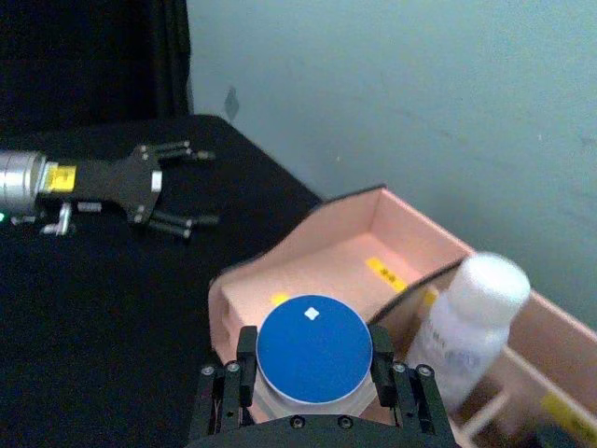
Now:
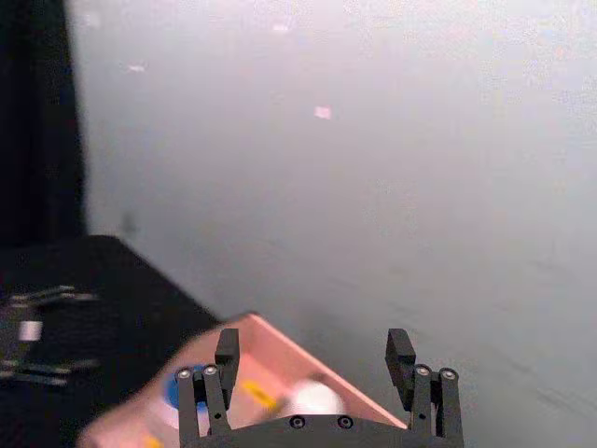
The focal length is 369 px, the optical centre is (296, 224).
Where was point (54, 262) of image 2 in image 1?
[164, 137]
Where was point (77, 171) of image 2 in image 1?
[180, 46]
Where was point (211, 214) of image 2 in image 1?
[326, 82]
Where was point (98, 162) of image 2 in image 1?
[200, 34]
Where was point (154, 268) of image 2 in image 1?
[258, 148]
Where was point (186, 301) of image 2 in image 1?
[291, 181]
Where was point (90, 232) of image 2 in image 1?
[192, 114]
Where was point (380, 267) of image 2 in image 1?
[556, 138]
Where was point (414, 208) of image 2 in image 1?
out of view
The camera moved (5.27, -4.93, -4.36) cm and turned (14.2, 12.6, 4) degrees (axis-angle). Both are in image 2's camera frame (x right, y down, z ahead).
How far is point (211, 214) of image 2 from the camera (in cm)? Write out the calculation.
In image 1: (326, 82)
Lens distortion: small
With the camera's turn undone = (326, 82) rotated by (-14.2, -12.6, -4) degrees = (238, 180)
Parallax in y = 180 - 214 = -34 px
Pixels from centre = 180 - 224 = -44 px
Depth = (focal length * move down - pixels from centre * move ahead) / parallax = (369 * (-4.93) - (-44) * (-4.36)) / (-34) = (-1819.17 - 191.84) / (-34) = -2011.01 / (-34) = 59.1 cm
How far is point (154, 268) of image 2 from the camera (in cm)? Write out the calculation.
In image 1: (258, 148)
Lens distortion: small
With the camera's turn undone = (258, 148) rotated by (-14.2, -12.6, -4) degrees = (172, 245)
Parallax in y = 245 - 268 = -23 px
Pixels from centre = 245 - 224 = 21 px
Depth = (focal length * move down - pixels from centre * move ahead) / parallax = (369 * (-4.93) - 21 * (-4.36)) / (-23) = (-1819.17 - (-91.56)) / (-23) = -1727.61 / (-23) = 75.1 cm
